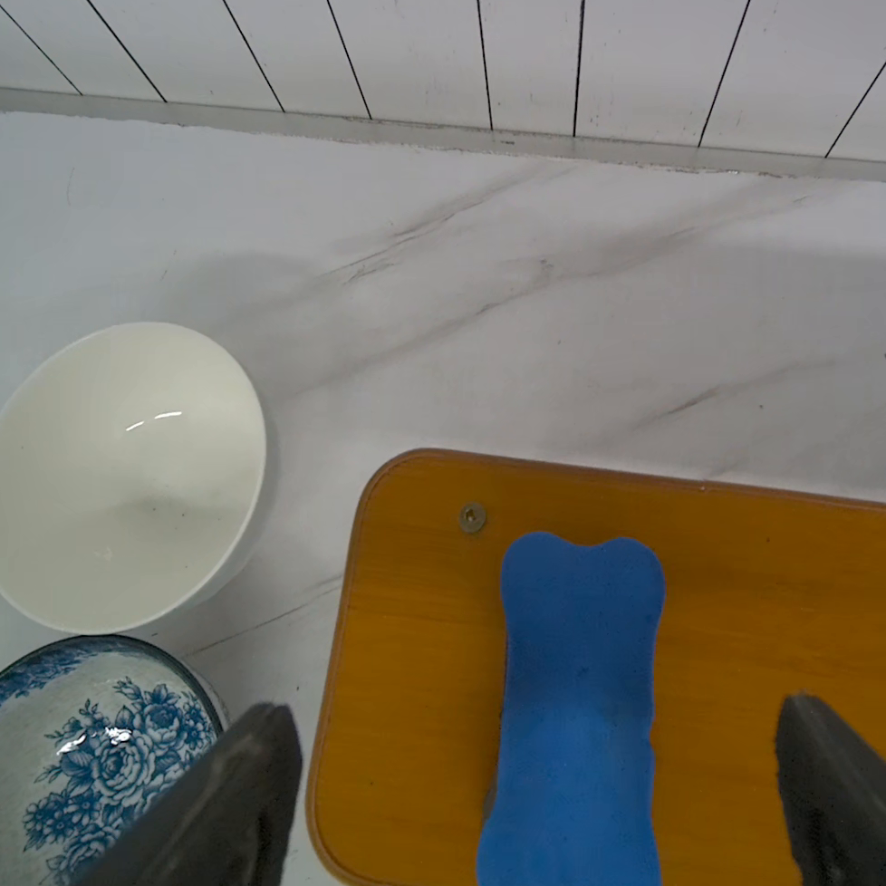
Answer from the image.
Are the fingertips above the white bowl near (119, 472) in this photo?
no

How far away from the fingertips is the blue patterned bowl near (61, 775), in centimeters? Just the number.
27.7

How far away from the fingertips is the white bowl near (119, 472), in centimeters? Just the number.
28.1

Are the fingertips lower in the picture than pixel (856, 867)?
no

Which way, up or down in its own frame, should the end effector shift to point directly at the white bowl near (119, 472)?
down

